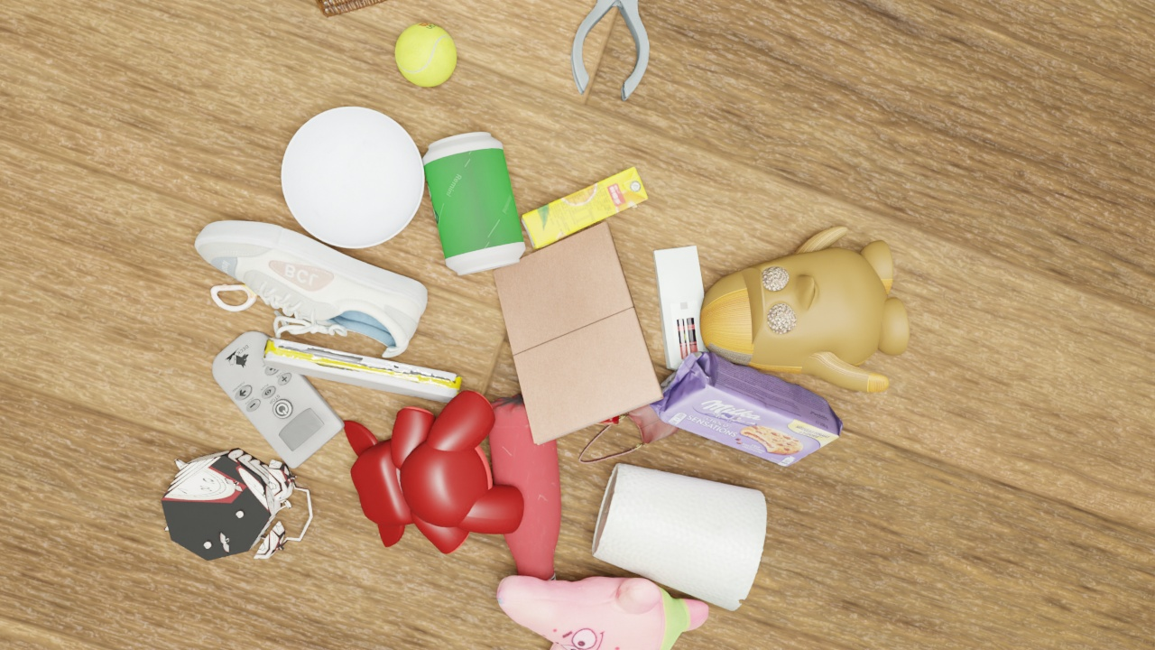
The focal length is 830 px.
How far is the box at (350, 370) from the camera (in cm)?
89.1
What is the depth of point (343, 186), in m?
0.85
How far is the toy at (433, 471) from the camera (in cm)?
88.0
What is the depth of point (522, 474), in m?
0.88
